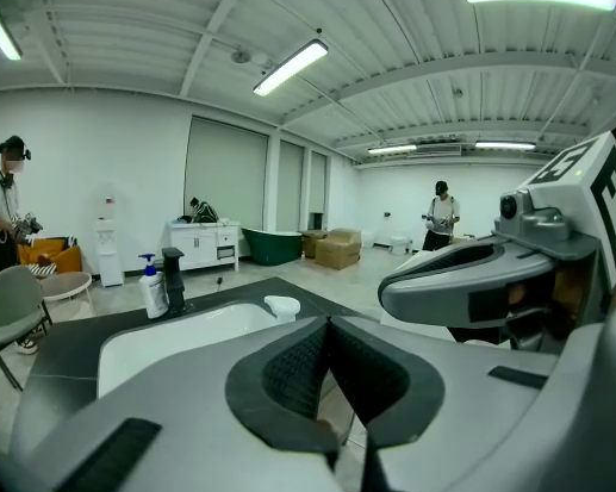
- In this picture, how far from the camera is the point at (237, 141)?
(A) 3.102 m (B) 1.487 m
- A
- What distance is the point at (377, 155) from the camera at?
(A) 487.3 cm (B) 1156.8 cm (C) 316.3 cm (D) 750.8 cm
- A
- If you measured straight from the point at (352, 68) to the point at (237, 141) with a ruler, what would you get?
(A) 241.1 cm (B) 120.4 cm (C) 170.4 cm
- A
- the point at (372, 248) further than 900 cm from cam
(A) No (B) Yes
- A
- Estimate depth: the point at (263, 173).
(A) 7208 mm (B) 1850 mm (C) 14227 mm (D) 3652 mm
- D
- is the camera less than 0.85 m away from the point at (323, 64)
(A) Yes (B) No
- B
